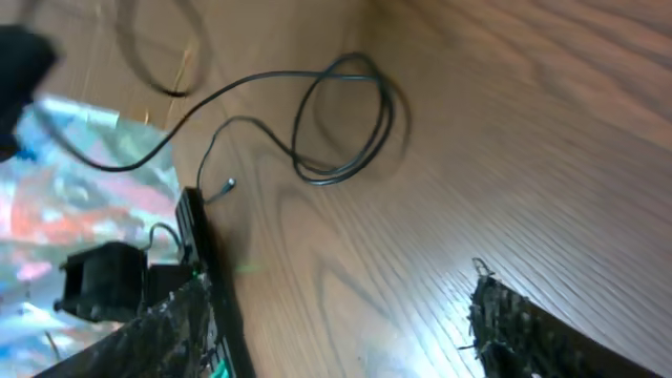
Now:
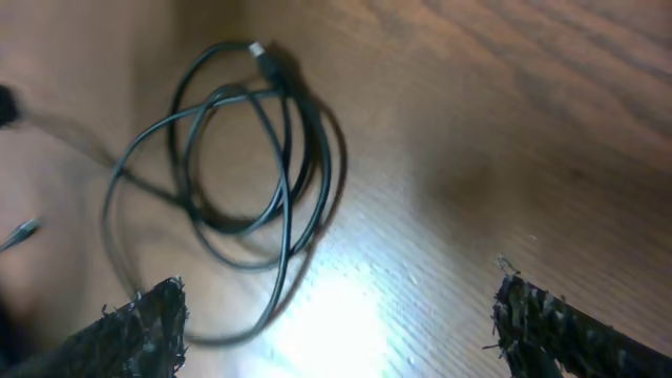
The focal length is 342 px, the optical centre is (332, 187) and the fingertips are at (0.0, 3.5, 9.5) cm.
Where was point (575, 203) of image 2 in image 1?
[565, 167]
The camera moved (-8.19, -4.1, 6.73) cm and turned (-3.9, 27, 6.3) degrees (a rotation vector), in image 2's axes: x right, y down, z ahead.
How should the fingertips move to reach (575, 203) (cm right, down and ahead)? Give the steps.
In image 1: (565, 167)
Lens distortion: small
With the camera's turn undone = (565, 167) rotated by (3.9, -27, -6.3) degrees = (373, 135)
Parallax in x = 373 − 575 = -202 px
Pixels from centre = 373 − 332 = 41 px
Depth = (focal length × move right − pixels from centre × move ahead) ÷ parallax = (342 × (-8.19) − 41 × 6.73) ÷ (-202) = (-2800.98 − 275.93) ÷ (-202) = -3076.91 ÷ (-202) = 15.2 cm
Right of the camera = (x − centre x) × depth ÷ focal length = (575 − 332) × 15.2 ÷ 342 = 10.8 cm
Down from the camera = (y − centre y) × depth ÷ focal length = (203 − 187) × 15.2 ÷ 342 = 0.7 cm
From the fingertips = (right, down, depth) − fingertips = (10.8, 0.7, 15.2) − (0.0, 3.5, 9.5) = (10.8, -2.8, 5.7) cm
If I closed now, would that point be between the fingertips? no
